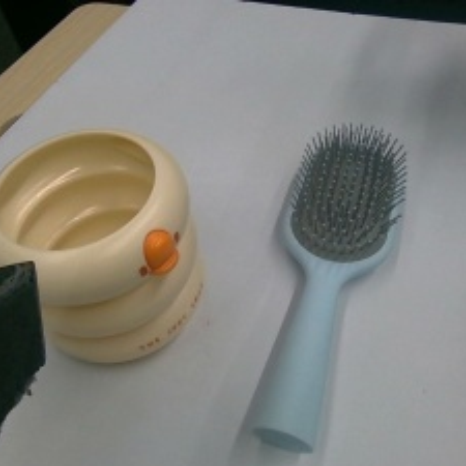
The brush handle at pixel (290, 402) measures 2.7 cm across.
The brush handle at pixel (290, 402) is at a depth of 21.6 cm.
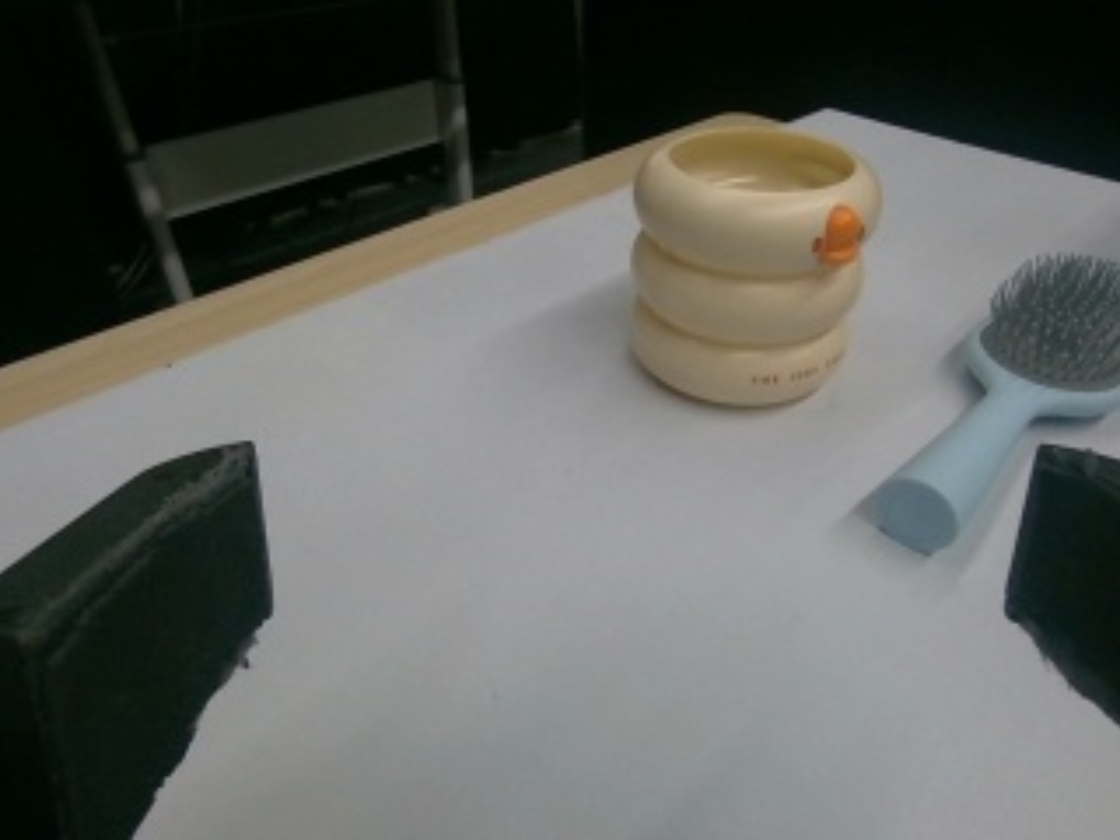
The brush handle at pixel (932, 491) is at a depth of 26.4 cm.
